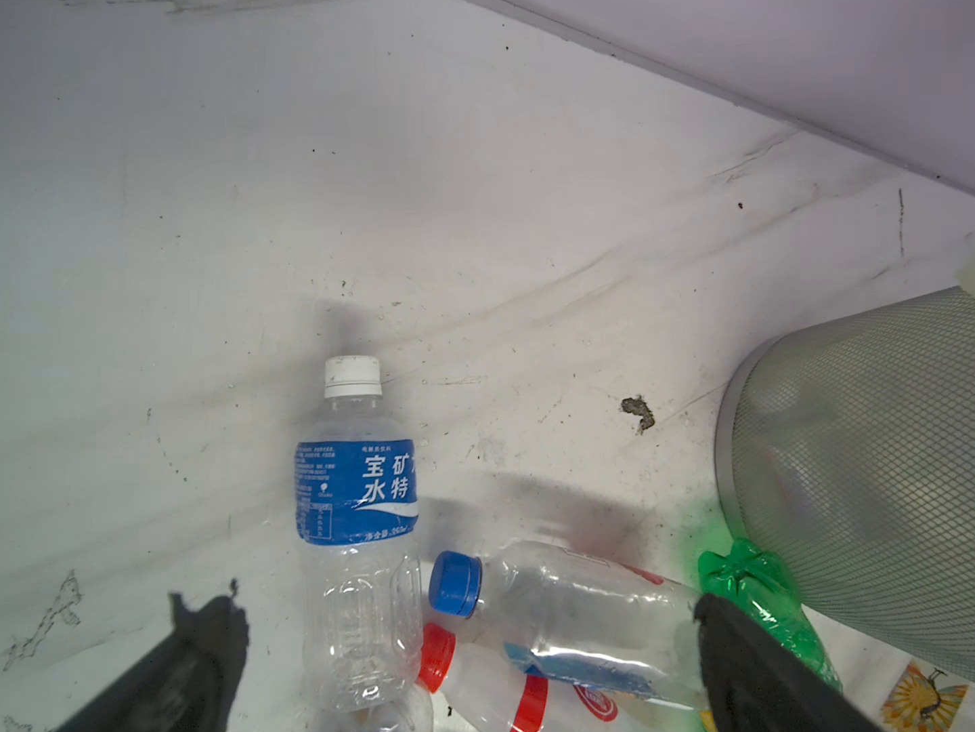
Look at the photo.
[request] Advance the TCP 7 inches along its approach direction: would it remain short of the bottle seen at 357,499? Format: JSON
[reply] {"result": false}
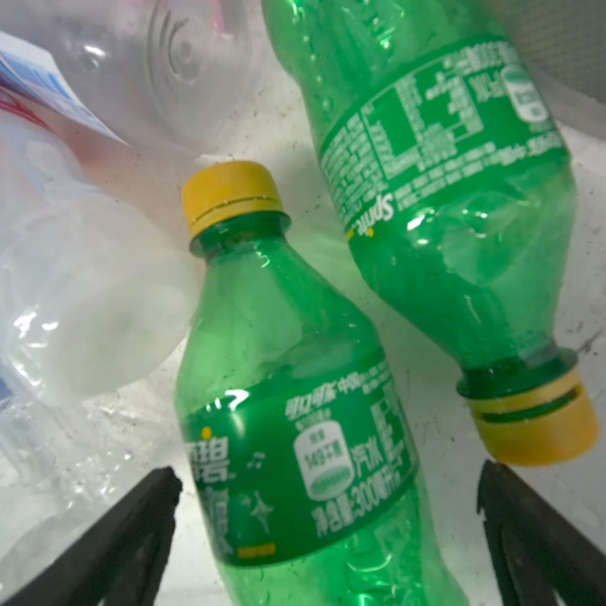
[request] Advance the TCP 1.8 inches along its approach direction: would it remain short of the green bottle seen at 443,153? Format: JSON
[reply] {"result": false}
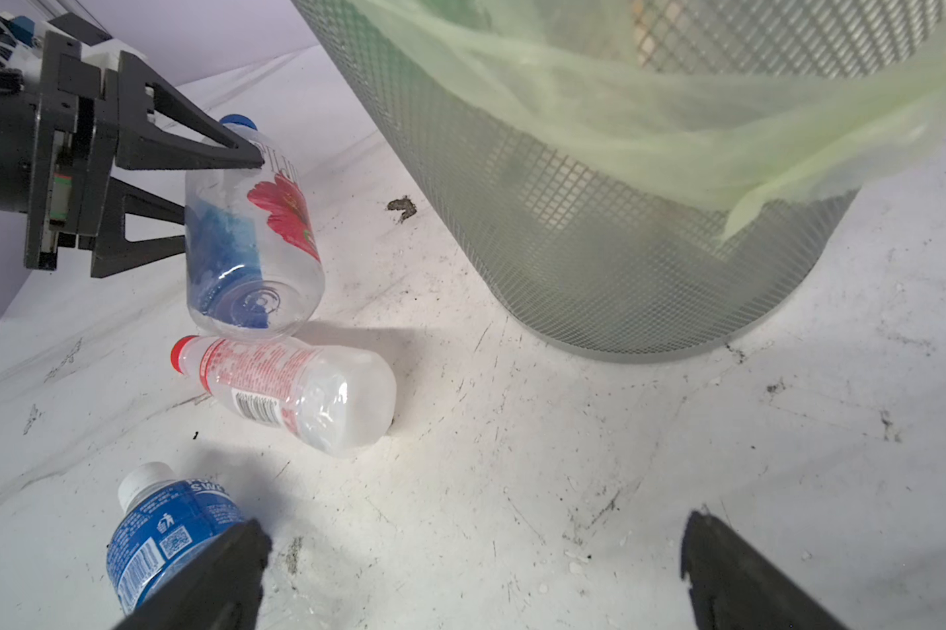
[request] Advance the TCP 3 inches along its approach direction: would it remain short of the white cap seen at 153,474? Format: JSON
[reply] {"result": true}
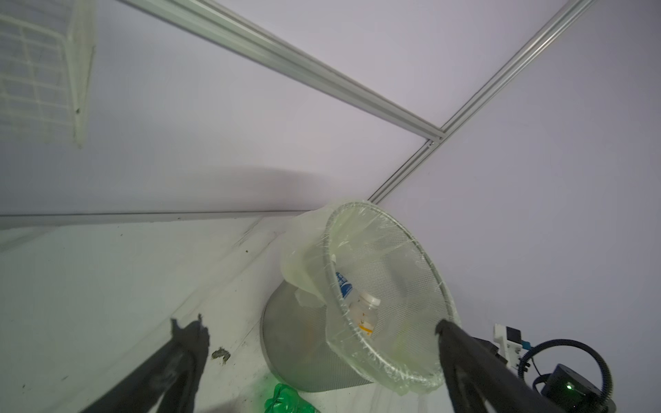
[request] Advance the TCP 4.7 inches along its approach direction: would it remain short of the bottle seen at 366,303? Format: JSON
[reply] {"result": true}
